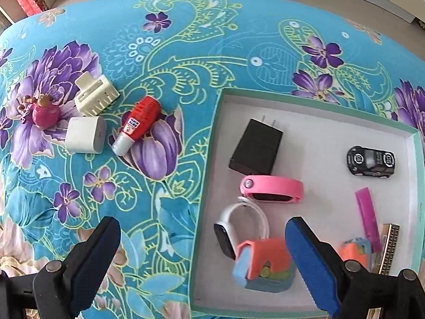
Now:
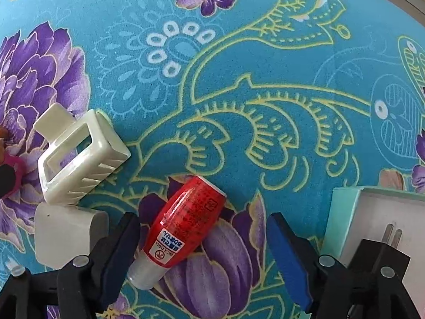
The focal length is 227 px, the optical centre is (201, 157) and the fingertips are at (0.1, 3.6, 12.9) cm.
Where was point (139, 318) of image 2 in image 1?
[115, 182]
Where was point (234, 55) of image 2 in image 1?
[168, 49]
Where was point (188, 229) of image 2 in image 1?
[141, 116]
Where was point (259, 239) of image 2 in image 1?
[180, 127]
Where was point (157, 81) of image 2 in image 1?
[132, 63]
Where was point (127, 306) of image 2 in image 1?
[109, 175]
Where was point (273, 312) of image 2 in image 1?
[192, 174]
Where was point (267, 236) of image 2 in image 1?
[184, 125]
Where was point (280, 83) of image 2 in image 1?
[190, 57]
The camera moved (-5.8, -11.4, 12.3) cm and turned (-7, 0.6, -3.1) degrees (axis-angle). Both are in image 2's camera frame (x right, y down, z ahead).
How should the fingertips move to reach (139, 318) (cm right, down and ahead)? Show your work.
In image 1: (115, 182)
Lens distortion: too large to triangulate
Depth ≈ 12.0 cm
Right of the camera ≈ -4.1 cm
Down from the camera ≈ 10.7 cm
From the fingertips = (right, down, depth) - fingertips = (-4.1, 10.7, 12.0) - (0.1, 3.6, 12.9) = (-4.2, 7.1, -0.9) cm
Is that point where the fingertips would close? no
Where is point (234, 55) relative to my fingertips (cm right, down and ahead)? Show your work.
In image 1: (168, 49)
Lens distortion: too large to triangulate
Depth ≈ 13.3 cm
Right of the camera ≈ 2.1 cm
Down from the camera ≈ -6.5 cm
From the fingertips = (right, down, depth) - fingertips = (2.1, -6.5, 13.3) - (0.1, 3.6, 12.9) = (2.0, -10.1, 0.4) cm
Is that point where the fingertips would close? no
